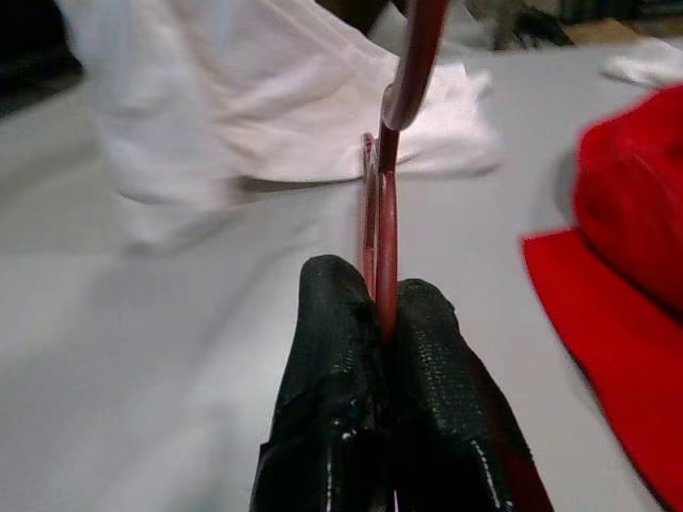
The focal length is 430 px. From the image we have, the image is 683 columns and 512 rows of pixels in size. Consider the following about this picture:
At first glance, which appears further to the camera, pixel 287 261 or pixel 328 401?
pixel 287 261

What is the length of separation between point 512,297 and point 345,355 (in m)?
0.180

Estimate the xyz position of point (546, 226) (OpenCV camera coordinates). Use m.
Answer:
(0.125, -0.015, 0.262)

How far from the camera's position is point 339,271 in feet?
0.279

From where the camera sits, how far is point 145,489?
160mm

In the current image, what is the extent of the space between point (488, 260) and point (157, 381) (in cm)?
18.0

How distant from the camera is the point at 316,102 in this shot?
12.68 inches

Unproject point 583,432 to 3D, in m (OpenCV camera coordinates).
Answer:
(0.090, 0.067, 0.160)

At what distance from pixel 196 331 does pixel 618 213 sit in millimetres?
226

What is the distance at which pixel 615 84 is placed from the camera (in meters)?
0.435

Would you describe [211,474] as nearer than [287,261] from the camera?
Yes

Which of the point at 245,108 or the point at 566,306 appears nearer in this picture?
the point at 566,306

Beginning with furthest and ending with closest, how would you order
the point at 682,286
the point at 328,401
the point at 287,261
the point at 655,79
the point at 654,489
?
1. the point at 655,79
2. the point at 287,261
3. the point at 682,286
4. the point at 654,489
5. the point at 328,401

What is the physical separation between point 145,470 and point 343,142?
0.250 metres

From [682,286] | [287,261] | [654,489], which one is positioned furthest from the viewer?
[287,261]

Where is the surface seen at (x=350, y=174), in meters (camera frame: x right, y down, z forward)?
(0.008, -0.056, 0.317)

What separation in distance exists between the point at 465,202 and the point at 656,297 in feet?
0.401

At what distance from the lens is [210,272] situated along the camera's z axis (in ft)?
0.827

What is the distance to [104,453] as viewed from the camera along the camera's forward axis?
0.173 m

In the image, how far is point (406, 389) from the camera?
6.3cm

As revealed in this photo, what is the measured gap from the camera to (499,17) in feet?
3.553

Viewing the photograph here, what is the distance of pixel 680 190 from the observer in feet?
0.681
